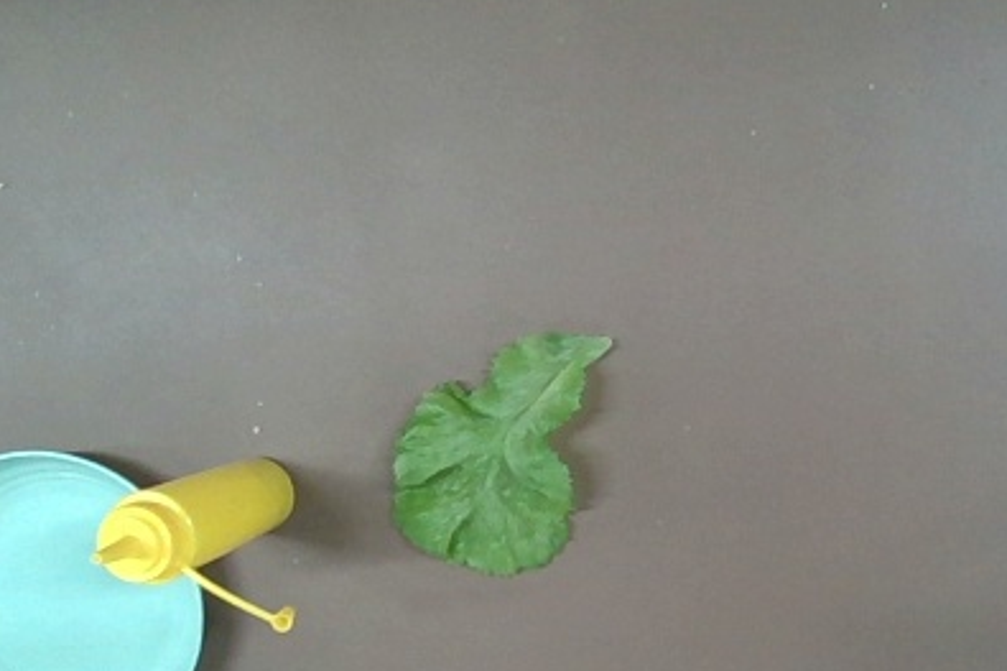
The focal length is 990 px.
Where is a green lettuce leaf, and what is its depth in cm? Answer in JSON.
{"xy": [483, 486], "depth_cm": 59.9}
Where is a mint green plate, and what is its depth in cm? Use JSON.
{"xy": [62, 659], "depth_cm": 63.5}
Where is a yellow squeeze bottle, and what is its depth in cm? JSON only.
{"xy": [169, 529], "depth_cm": 47.3}
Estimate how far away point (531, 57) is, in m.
0.579
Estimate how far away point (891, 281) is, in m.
0.584
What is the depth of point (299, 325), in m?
0.607
